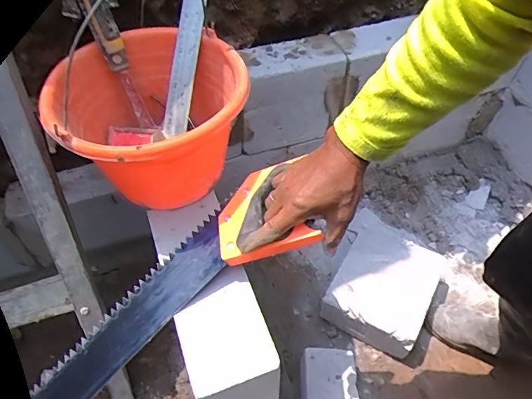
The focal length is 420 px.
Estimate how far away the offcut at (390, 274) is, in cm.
96.1
